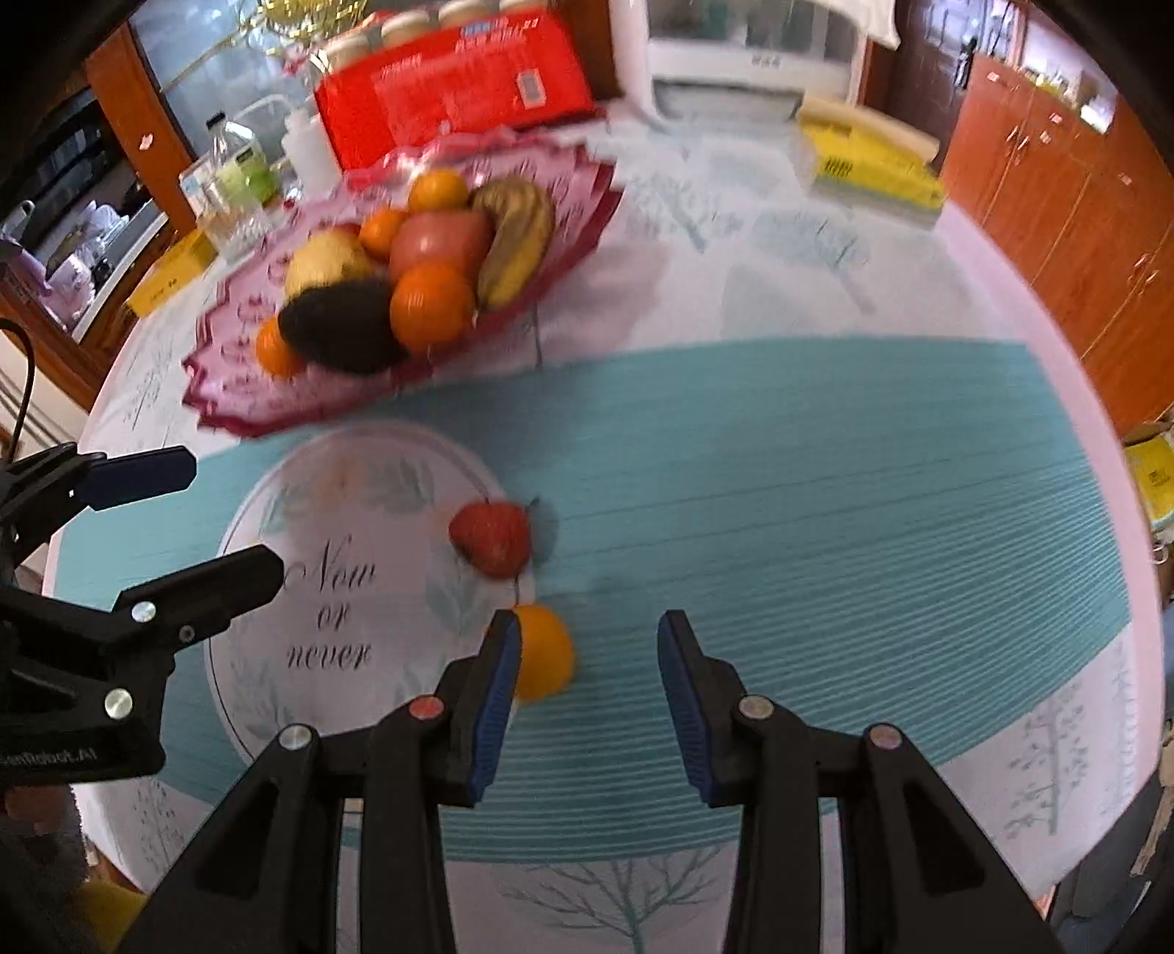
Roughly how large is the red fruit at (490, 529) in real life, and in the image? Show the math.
Physical span ≈ 2.9 cm
Endpoints: (490, 501), (490, 577)
Span in pixels = 577 - 501 = 76 px
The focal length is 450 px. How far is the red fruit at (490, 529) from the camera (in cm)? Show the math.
Depth = focal length * physical span / span in pixels = 450 * 2.9 / 76 = 17.2 cm
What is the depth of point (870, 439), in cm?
18.9
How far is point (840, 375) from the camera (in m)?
0.20
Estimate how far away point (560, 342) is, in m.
0.23
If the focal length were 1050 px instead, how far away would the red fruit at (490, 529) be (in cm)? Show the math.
Depth = focal length * physical span / span in pixels = 1050 * 2.9 / 76 = 40.1 cm
